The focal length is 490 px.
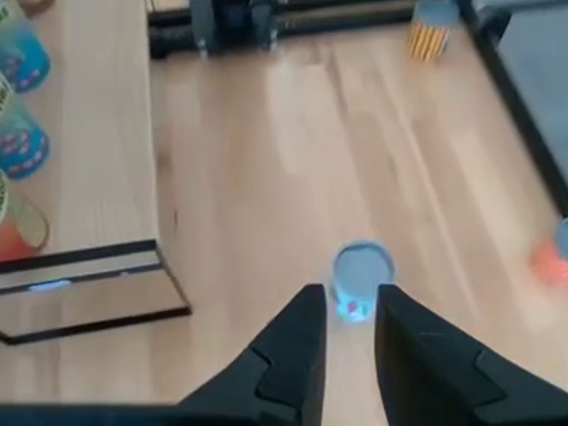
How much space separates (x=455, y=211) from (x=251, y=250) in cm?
26.3

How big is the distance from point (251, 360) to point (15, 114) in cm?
43.8

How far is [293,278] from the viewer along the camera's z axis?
56.9 centimetres

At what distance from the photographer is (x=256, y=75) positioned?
72.7cm

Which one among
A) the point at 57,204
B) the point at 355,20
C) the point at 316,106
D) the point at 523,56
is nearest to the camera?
the point at 57,204

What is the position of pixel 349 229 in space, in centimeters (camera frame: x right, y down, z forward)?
(8.1, 2.1, 60.0)

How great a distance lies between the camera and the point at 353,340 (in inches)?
20.96

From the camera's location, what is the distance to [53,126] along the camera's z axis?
492mm

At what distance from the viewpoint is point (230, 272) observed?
573 mm

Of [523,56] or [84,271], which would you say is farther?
[523,56]

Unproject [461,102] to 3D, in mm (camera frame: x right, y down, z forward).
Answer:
(259, -161, 701)

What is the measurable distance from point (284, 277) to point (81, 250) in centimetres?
24.8

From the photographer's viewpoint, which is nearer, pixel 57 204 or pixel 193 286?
pixel 57 204

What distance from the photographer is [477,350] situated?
73mm

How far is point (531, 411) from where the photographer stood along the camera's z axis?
0.180 feet

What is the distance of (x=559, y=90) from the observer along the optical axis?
1.805 meters

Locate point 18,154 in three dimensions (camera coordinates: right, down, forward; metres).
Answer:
(-0.241, -0.053, 0.445)

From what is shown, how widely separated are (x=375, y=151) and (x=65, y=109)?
0.384 meters

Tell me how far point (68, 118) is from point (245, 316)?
0.919 feet

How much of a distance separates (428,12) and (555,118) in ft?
4.209

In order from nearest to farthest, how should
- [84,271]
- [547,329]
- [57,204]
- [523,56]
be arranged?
[84,271], [57,204], [547,329], [523,56]

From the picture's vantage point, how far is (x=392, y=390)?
9.4 centimetres

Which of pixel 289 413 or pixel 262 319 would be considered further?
pixel 262 319
